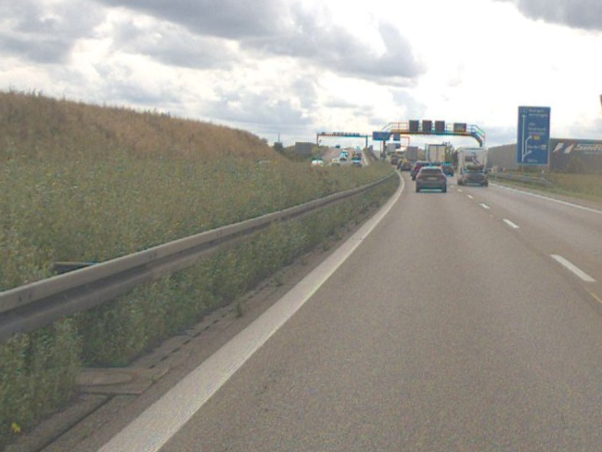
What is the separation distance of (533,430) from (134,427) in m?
2.31

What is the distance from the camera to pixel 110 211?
13798 mm

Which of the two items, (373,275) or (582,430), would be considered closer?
(582,430)

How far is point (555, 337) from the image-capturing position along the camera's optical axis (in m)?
13.5

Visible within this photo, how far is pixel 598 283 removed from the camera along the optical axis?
19.4 m

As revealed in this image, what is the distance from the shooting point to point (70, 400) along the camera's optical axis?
978cm

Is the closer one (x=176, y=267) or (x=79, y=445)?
(x=79, y=445)

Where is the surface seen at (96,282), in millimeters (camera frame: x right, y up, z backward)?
(-1454, -380, -11044)

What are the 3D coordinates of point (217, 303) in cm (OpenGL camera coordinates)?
(-86, -77, -1611)

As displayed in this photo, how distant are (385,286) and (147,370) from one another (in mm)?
8045

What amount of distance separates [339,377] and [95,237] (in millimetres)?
2626

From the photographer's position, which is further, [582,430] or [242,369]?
[242,369]

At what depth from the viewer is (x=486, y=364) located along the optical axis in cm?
1149

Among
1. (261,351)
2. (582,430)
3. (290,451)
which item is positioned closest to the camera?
(290,451)

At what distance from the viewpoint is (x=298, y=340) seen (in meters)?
13.3

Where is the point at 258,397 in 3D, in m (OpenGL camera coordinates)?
(-0.27, -1.08, -10.04)

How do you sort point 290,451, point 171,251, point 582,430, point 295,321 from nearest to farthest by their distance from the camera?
1. point 290,451
2. point 582,430
3. point 171,251
4. point 295,321

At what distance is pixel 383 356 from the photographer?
39.2 feet

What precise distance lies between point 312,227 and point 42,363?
1829 cm

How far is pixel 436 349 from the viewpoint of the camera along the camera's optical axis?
12.6 metres

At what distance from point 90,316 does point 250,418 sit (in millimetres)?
3072

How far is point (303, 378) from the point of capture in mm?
10920

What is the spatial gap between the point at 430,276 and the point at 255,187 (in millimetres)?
2819
